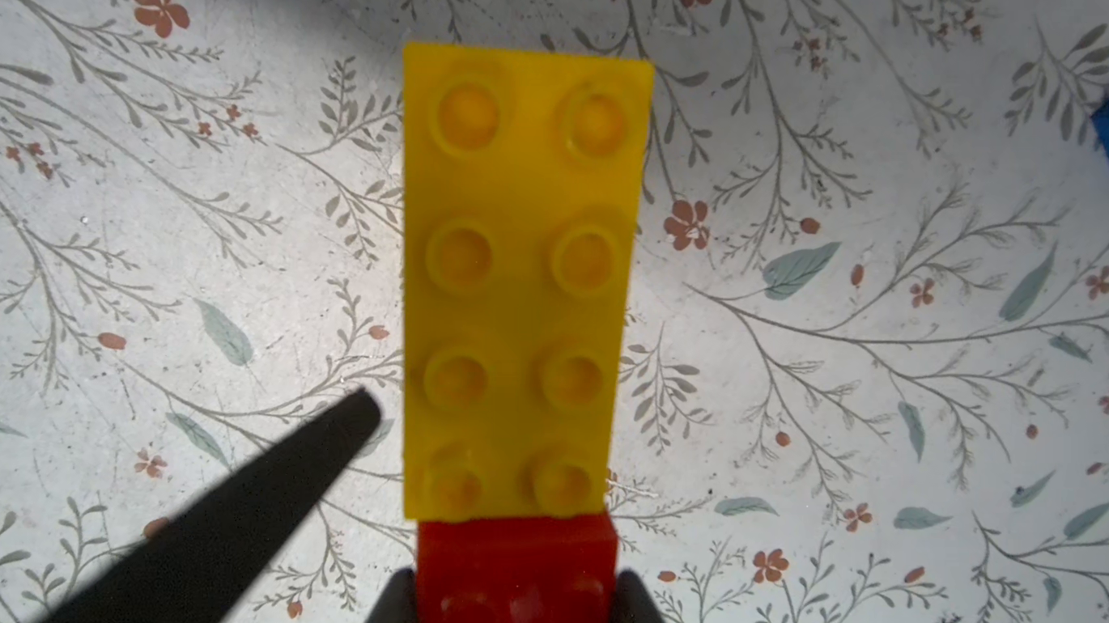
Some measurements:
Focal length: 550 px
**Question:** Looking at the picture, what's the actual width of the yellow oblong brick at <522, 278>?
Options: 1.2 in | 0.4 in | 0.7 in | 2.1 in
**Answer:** 1.2 in

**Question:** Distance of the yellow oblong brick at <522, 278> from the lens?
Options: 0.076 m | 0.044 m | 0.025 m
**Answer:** 0.076 m

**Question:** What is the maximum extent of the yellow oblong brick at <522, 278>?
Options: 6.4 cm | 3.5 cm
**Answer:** 6.4 cm

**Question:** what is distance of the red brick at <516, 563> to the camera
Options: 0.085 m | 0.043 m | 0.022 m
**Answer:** 0.085 m

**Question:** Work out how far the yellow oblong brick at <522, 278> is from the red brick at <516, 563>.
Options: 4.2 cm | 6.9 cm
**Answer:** 4.2 cm

